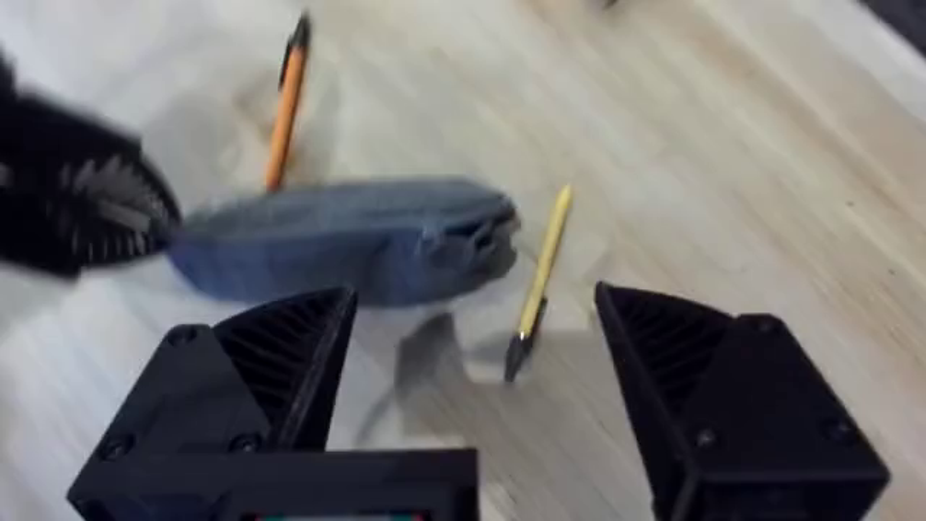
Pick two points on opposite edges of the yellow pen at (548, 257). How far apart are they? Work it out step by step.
Real span ≈ 14.5 cm
Edges: (509, 382), (571, 187)
Apparent span = √((571 − 509)² + (382 − 187)²) = 205 px
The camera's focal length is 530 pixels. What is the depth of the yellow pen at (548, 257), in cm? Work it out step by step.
Depth = focal length × real span ÷ apparent span = 530 × 14.5 ÷ 205 = 37.5 cm
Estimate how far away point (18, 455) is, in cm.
38.1
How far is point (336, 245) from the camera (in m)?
0.301
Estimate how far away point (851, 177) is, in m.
0.380
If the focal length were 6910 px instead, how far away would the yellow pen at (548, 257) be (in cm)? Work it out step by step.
Depth = focal length × real span ÷ apparent span = 6910 × 14.5 ÷ 205 = 488.8 cm
